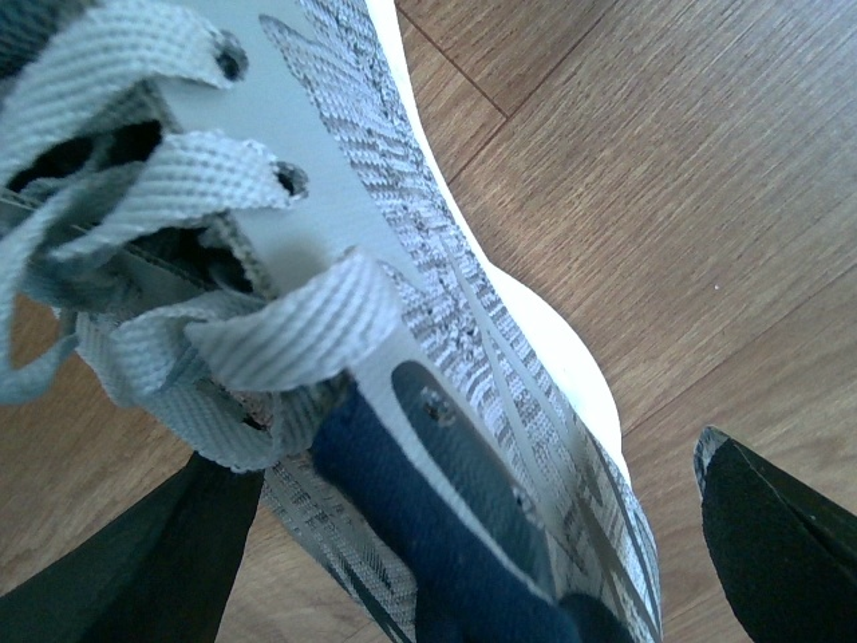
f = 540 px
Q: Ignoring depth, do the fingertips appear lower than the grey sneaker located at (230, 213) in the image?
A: Yes
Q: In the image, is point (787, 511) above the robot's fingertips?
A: No
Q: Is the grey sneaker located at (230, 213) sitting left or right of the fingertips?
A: Left
